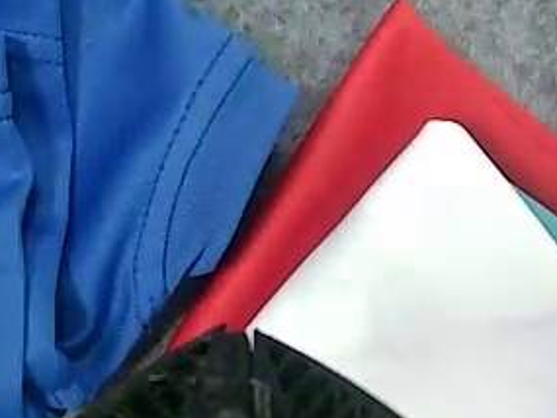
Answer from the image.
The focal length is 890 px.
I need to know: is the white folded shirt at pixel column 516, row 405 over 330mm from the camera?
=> No
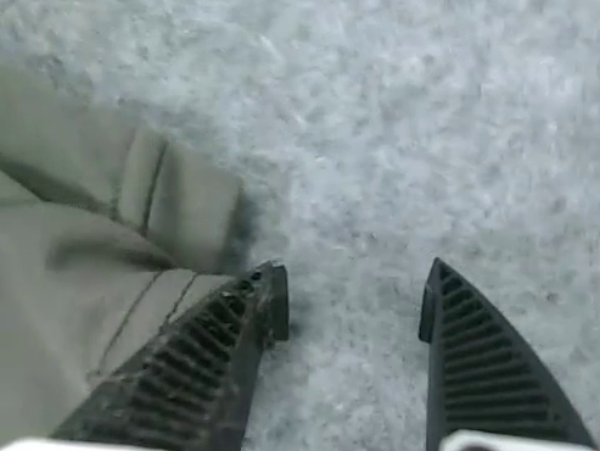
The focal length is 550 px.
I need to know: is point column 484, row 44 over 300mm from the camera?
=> No
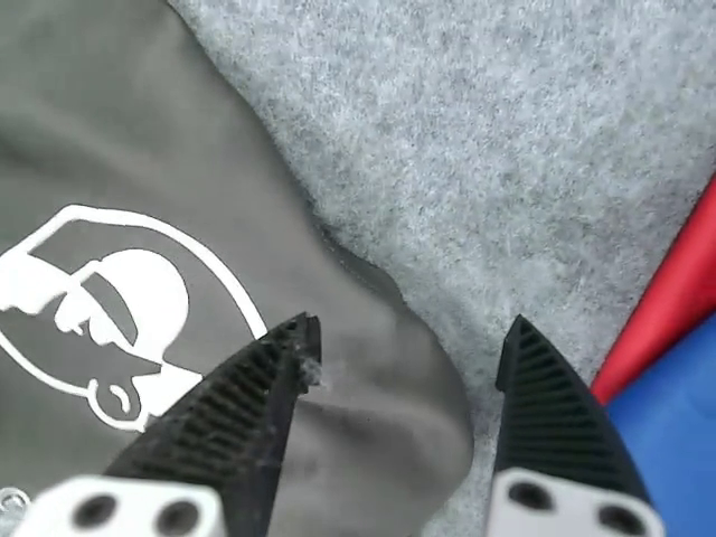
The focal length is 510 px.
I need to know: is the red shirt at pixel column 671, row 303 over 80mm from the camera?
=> Yes
